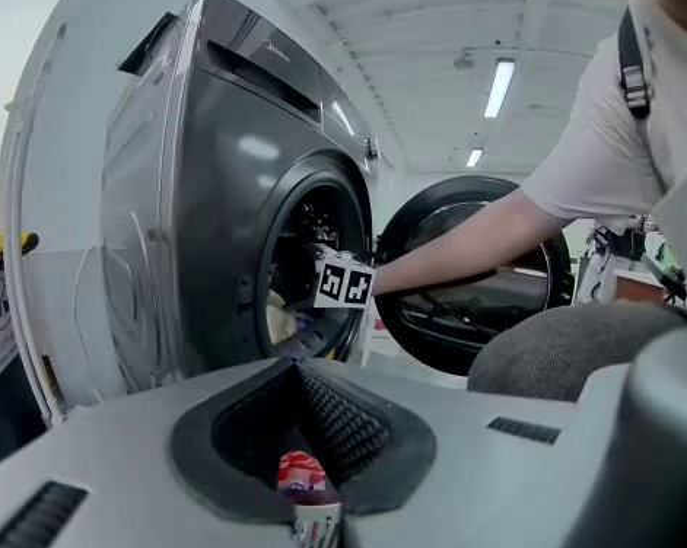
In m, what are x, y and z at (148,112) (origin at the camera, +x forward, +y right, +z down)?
(0.144, -0.208, -0.177)

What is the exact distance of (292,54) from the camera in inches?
8.04

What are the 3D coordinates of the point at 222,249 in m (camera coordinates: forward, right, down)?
(0.187, -0.114, -0.021)

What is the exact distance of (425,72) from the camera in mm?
1927

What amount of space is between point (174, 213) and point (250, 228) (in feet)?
0.267

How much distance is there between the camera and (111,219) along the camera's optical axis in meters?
0.245

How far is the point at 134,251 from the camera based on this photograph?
18.8 centimetres

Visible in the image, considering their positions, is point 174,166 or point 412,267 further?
point 412,267

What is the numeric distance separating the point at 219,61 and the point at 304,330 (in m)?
0.476

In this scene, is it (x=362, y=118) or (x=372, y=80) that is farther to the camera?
(x=372, y=80)

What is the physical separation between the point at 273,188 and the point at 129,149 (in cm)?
22.0

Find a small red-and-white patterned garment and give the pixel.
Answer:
(305, 496)

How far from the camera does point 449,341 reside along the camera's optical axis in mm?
485

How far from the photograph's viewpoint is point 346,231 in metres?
0.537

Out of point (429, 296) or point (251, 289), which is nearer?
point (251, 289)

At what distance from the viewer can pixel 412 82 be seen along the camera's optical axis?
214.8 centimetres

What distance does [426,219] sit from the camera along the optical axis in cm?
51.5

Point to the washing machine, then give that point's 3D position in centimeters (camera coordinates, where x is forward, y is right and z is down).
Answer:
[216,198], at (16.9, -11.2, -6.7)

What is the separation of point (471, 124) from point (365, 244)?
3870 millimetres
